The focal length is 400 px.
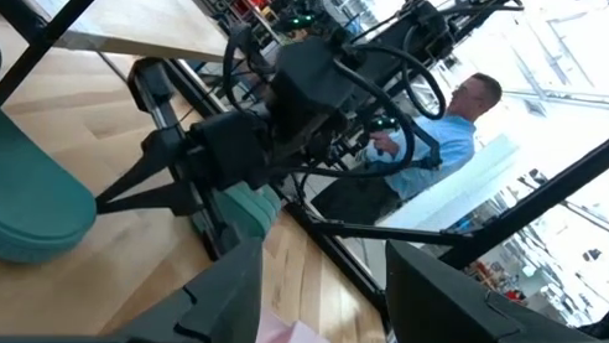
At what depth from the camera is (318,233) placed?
743 mm

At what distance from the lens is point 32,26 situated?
0.163 metres

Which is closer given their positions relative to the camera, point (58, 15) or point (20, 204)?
point (58, 15)

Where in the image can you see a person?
[458,129]

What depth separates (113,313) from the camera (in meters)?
0.259

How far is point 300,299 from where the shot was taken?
0.519 m

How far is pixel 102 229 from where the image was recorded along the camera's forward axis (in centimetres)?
30.4

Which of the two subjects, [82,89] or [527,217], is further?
[527,217]

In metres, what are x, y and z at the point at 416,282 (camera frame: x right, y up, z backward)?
(0.023, -0.023, -0.083)

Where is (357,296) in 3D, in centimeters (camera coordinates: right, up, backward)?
(9.5, -22.7, -71.9)

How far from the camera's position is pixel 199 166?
1.041 feet

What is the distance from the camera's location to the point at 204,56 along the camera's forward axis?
360mm

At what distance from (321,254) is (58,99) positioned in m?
0.483

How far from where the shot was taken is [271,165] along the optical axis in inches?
13.23

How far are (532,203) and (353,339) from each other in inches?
15.45

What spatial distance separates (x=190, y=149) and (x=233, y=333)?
264mm

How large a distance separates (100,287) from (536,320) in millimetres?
273

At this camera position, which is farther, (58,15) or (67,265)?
(67,265)
